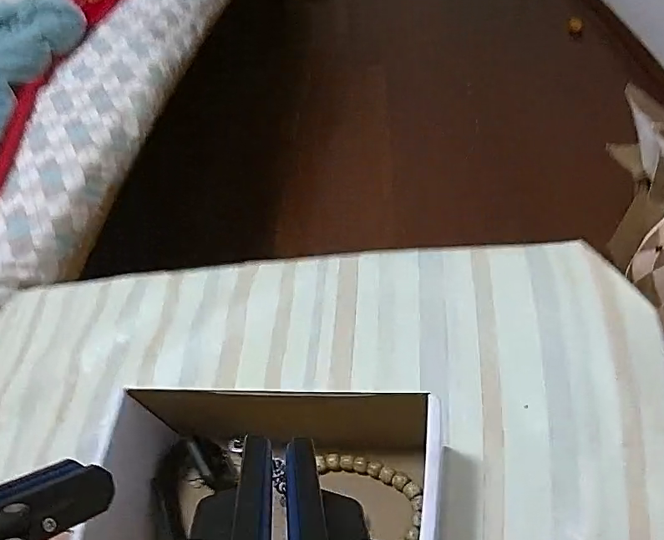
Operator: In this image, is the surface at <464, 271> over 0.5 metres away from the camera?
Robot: No.
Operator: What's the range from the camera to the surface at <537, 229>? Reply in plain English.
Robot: Close to 0.937 metres.
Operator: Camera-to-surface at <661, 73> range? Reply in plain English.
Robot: I'd say 1.054 metres.
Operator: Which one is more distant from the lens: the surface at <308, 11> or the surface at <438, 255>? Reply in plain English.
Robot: That would be the surface at <308, 11>.
